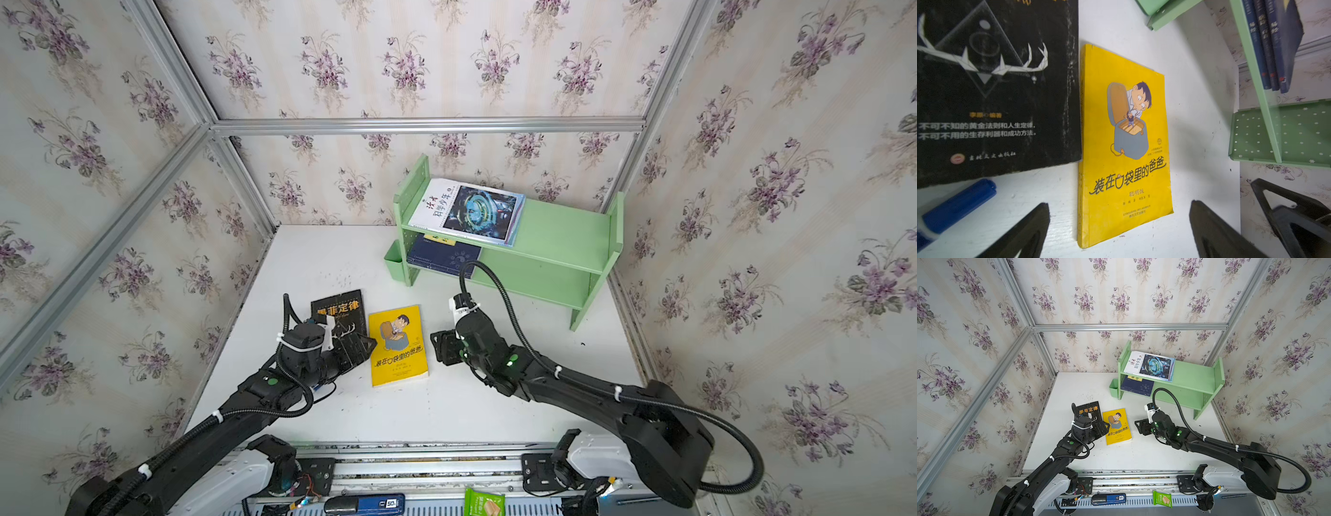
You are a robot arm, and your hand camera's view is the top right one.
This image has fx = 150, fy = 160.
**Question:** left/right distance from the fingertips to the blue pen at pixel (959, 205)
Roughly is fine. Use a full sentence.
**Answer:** The side offset from the fingertips to the blue pen at pixel (959, 205) works out to 11 centimetres to the left.

